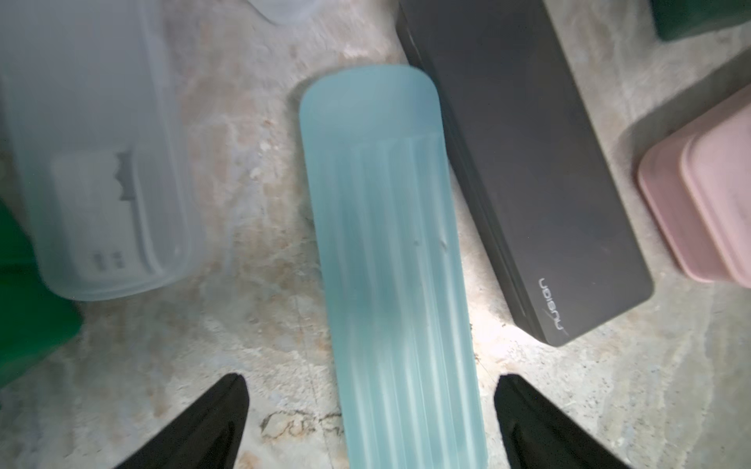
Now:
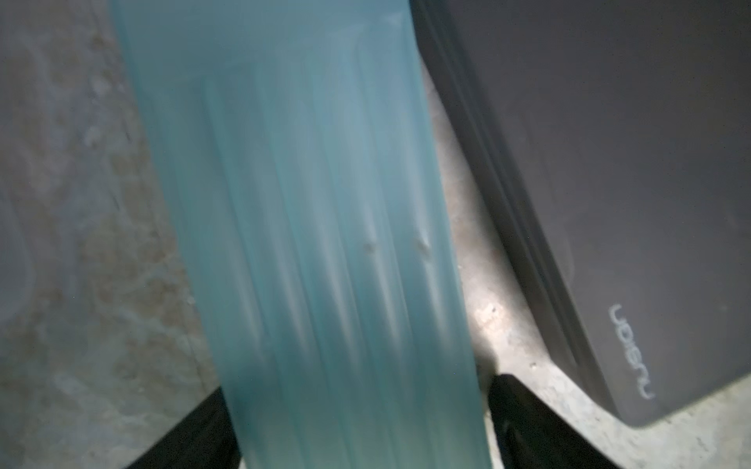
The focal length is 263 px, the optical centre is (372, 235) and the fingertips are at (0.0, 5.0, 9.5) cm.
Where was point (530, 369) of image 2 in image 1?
[502, 328]
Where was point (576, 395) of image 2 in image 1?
[529, 346]
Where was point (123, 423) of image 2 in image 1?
[244, 353]
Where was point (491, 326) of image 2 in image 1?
[479, 299]
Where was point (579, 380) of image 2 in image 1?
[526, 325]
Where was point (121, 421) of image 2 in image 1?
[243, 352]
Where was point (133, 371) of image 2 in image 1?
[257, 317]
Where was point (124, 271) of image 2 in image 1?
[261, 253]
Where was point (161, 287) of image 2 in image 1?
[282, 264]
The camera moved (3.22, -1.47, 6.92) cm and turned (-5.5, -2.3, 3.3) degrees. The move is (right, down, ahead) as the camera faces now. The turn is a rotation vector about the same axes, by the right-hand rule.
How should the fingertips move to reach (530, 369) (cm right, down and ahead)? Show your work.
Same point in image 1: (502, 328)
Lens distortion: small
With the camera's turn undone = (502, 328) rotated by (5.5, 2.3, -3.3) degrees = (516, 294)
Parallax in y = 294 - 369 = -75 px
Pixels from centre = 294 - 235 = 59 px
Depth = (focal length * move down - pixels from centre * move ahead) / parallax = (263 * (-1.47) - 59 * 6.92) / (-75) = (-386.61 - 408.28) / (-75) = -794.89 / (-75) = 10.6 cm
Right of the camera: about 6.4 cm
Down from the camera: about 5.1 cm
From the fingertips = (right, down, depth) - fingertips = (6.4, 5.1, 10.6) - (0.0, 5.0, 9.5) = (6.4, 0.1, 1.1) cm
If I closed now, would that point be between the fingertips? no
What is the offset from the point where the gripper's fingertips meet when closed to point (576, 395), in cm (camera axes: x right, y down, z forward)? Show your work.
Same point in image 1: (529, 346)
Lens distortion: small
With the camera's turn undone = (529, 346) rotated by (5.5, 2.3, -3.3) degrees = (543, 310)
Parallax in y = 310 - 395 = -85 px
Pixels from centre = 310 - 235 = 75 px
Depth = (focal length * move down - pixels from centre * move ahead) / parallax = (263 * (-1.47) - 75 * 6.92) / (-85) = (-386.61 - 519) / (-85) = -905.61 / (-85) = 10.7 cm
Right of the camera: about 8.4 cm
Down from the camera: about 6.1 cm
From the fingertips = (right, down, depth) - fingertips = (8.4, 6.1, 10.7) - (0.0, 5.0, 9.5) = (8.4, 1.1, 1.2) cm
If I closed now, would that point be between the fingertips? no
